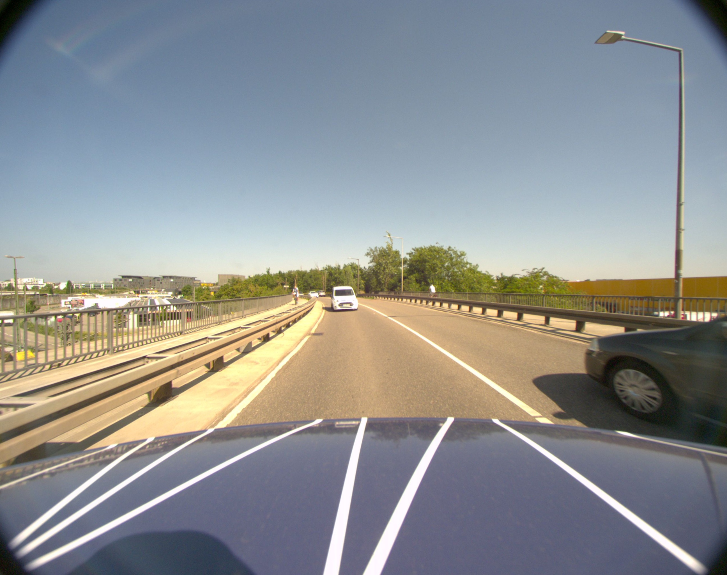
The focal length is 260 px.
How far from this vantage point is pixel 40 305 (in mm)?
75496

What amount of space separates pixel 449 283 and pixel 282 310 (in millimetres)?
24568

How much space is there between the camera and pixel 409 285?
1378 inches

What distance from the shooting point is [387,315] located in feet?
51.3

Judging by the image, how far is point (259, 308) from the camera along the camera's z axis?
1515 centimetres

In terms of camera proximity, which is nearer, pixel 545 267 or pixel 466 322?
pixel 466 322

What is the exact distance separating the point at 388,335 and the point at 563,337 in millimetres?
5242

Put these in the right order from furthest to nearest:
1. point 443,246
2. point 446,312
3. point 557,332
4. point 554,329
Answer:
point 443,246
point 446,312
point 554,329
point 557,332

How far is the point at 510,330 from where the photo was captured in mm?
8975

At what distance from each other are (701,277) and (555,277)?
74294mm

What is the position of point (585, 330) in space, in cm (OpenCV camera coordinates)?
(639, 115, 739)

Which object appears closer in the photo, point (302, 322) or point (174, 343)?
point (174, 343)

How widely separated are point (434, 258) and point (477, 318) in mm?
26231

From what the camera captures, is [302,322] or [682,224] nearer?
[682,224]

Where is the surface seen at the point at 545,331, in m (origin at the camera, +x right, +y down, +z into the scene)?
(6.00, 1.36, 8.48)

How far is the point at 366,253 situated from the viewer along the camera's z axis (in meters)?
50.1

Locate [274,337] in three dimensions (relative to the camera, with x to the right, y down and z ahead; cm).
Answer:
(-297, 156, 839)

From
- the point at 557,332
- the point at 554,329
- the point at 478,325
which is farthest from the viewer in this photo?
the point at 478,325

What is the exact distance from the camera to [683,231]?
757cm

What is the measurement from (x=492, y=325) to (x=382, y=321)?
486cm

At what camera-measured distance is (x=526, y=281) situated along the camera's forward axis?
3945 cm

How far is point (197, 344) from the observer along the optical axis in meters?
7.35

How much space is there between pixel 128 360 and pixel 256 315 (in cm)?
935
